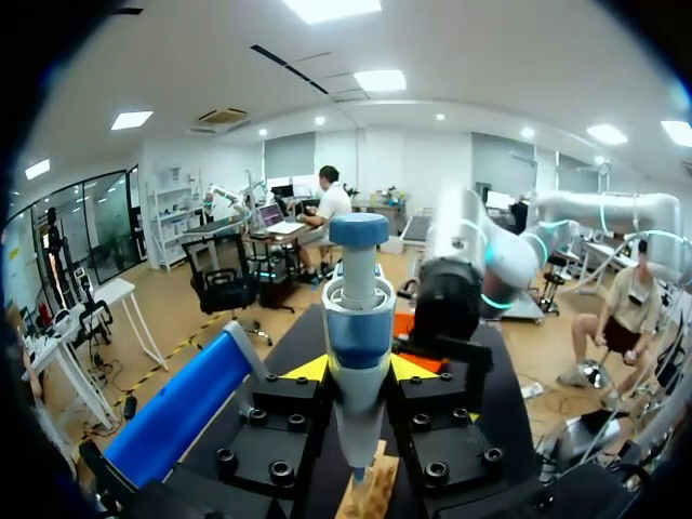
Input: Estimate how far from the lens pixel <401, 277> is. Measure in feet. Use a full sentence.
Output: Pixel <401, 277> appears at a camera distance of 9.6 feet.
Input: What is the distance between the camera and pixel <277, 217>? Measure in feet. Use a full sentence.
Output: The distance from the camera to pixel <277, 217> is 7.5 feet.
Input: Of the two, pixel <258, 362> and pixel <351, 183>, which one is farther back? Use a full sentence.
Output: Comparing pixel <258, 362> with pixel <351, 183>, the object at greater depth is pixel <351, 183>.
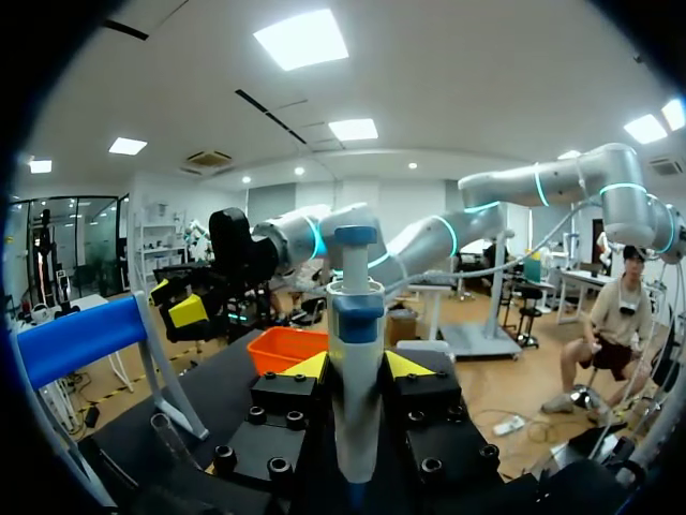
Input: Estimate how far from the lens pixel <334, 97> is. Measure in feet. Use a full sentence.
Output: Pixel <334, 97> appears at a camera distance of 6.4 feet.
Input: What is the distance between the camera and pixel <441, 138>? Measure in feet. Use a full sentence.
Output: The distance from the camera to pixel <441, 138> is 9.4 feet.
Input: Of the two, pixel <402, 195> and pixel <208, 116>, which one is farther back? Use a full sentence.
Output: Comparing pixel <402, 195> with pixel <208, 116>, the object at greater depth is pixel <402, 195>.
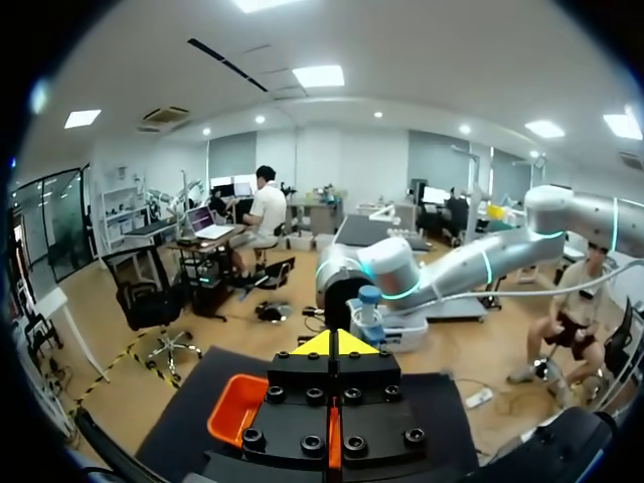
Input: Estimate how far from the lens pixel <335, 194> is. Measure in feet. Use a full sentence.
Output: Pixel <335, 194> appears at a camera distance of 12.3 feet.
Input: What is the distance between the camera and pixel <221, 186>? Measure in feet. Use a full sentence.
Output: The distance from the camera to pixel <221, 186> is 16.3 feet.
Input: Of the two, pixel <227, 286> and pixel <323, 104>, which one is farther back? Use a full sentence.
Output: Comparing pixel <227, 286> with pixel <323, 104>, the object at greater depth is pixel <323, 104>.
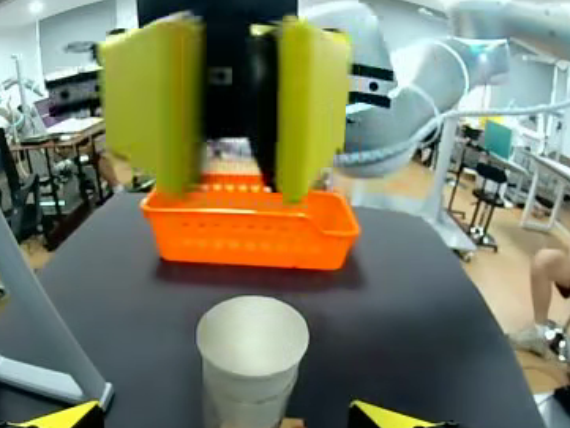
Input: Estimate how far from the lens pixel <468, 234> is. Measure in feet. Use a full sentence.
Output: Pixel <468, 234> appears at a camera distance of 8.1 feet.
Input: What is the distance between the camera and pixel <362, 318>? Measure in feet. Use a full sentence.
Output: The distance from the camera to pixel <362, 318> is 1.3 feet.
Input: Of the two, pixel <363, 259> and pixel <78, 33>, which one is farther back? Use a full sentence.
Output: Comparing pixel <363, 259> with pixel <78, 33>, the object at greater depth is pixel <78, 33>.
